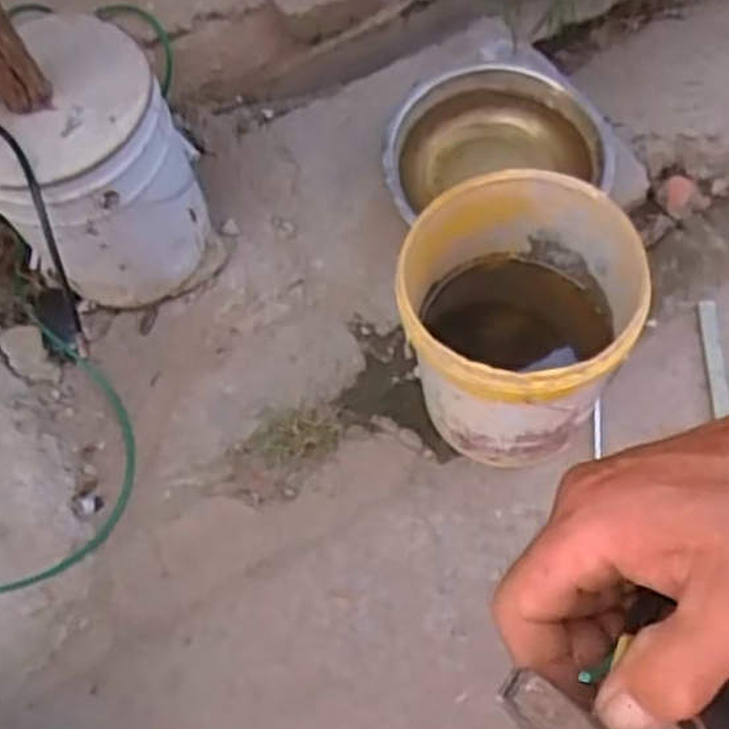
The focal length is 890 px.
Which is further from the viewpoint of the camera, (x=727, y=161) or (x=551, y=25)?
(x=551, y=25)

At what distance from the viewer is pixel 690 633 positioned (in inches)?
9.87

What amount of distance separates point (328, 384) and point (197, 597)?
0.393 metres

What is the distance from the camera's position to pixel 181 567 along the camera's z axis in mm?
1346

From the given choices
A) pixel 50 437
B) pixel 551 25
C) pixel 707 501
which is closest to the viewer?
pixel 707 501

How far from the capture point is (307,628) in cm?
130.8

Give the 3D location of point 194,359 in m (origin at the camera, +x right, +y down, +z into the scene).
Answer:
(-0.282, -0.007, 1.479)

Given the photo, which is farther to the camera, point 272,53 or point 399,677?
point 272,53

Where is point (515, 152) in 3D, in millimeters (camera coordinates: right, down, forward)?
(275, -384, 1605)

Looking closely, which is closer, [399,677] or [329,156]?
[399,677]

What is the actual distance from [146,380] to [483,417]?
0.565 m

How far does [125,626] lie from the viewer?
1316 mm

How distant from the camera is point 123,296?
147.3 cm

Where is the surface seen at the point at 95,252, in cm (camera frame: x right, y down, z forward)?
(-40.5, -16.8, 134.3)

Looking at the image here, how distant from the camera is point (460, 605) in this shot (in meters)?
1.309

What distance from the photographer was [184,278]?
4.956 ft

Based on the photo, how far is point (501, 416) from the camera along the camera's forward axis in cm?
119.8

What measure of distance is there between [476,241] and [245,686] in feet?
2.405

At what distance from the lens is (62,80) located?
1.229 meters

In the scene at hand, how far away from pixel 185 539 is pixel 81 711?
0.276 m

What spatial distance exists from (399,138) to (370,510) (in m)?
0.643

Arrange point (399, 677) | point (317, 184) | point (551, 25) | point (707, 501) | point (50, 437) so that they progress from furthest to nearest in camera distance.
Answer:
point (551, 25), point (317, 184), point (50, 437), point (399, 677), point (707, 501)

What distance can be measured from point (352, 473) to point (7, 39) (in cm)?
77.0
